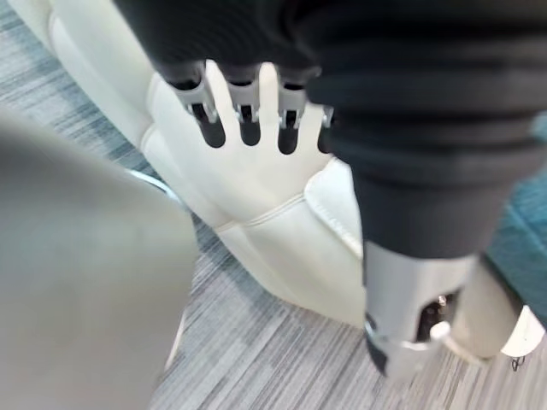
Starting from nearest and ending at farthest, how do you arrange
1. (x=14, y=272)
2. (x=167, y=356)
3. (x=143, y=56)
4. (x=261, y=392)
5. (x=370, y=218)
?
1. (x=370, y=218)
2. (x=14, y=272)
3. (x=167, y=356)
4. (x=143, y=56)
5. (x=261, y=392)

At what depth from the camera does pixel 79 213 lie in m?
0.098

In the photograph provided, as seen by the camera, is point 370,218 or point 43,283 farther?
point 43,283

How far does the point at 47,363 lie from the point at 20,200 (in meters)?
0.068

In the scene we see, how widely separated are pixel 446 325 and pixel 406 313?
0.040ft

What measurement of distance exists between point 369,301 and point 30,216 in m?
0.138

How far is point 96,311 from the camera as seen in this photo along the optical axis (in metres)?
0.110

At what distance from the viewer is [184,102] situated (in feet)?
0.405

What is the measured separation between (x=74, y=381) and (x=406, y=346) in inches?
5.16

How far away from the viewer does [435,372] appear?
0.840m

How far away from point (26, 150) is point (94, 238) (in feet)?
0.235

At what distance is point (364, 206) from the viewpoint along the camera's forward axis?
0.063 m

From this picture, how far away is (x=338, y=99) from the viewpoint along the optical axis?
0.057 metres

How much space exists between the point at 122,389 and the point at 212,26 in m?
0.154

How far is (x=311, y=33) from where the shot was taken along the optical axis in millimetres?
55

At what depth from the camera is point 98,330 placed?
117 millimetres

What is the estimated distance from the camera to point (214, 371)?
0.550 m

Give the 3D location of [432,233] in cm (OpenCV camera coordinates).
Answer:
(3.3, 0.4, 5.5)

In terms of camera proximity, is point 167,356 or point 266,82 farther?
point 266,82

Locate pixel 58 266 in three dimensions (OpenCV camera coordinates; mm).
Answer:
(-94, 22, 110)

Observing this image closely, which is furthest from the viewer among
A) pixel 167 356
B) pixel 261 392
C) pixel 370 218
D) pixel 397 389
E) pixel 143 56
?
pixel 397 389

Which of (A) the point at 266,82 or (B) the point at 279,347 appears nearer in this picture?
(A) the point at 266,82

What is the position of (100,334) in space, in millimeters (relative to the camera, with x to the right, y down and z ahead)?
(-81, 55, 117)
